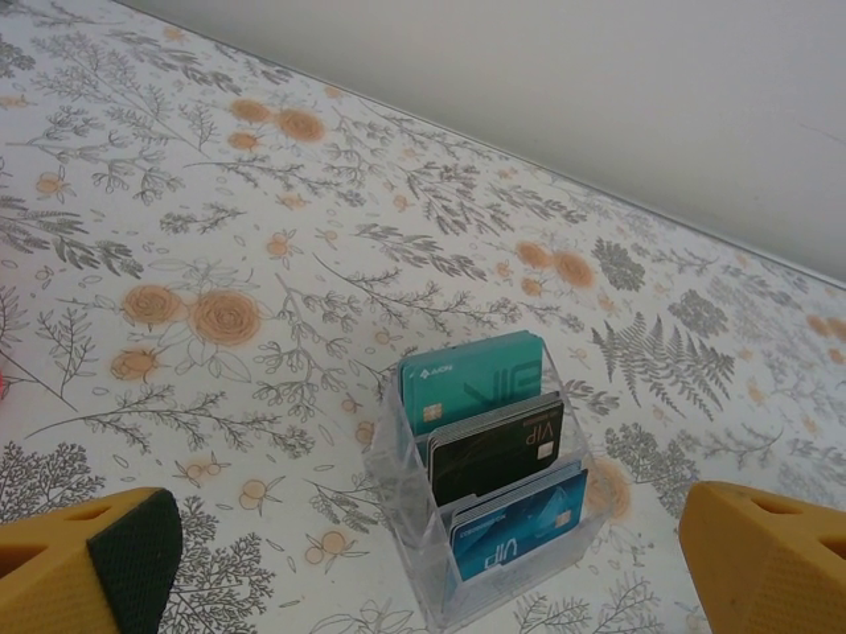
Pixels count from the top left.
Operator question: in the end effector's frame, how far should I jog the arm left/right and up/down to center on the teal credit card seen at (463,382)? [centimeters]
Go 2.0 cm to the right and 7.4 cm down.
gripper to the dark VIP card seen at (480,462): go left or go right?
Confirmed: right.
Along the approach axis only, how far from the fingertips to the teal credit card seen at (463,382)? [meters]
Looks like 0.160 m.
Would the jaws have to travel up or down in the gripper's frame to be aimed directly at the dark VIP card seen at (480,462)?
In the gripper's frame, pointing straight at the dark VIP card seen at (480,462) requires the gripper to move down.
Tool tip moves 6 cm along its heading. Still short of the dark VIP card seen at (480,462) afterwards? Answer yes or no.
yes
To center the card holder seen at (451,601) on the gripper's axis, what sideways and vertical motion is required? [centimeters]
In the gripper frame, pointing the fingers straight at the card holder seen at (451,601) calls for a shift of 1.3 cm to the right and 14.9 cm down.
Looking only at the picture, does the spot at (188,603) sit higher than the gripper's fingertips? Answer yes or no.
No.
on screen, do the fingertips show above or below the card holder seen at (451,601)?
The fingertips appear above the card holder seen at (451,601) in the frame.
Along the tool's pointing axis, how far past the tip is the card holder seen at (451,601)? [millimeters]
90 mm forward.
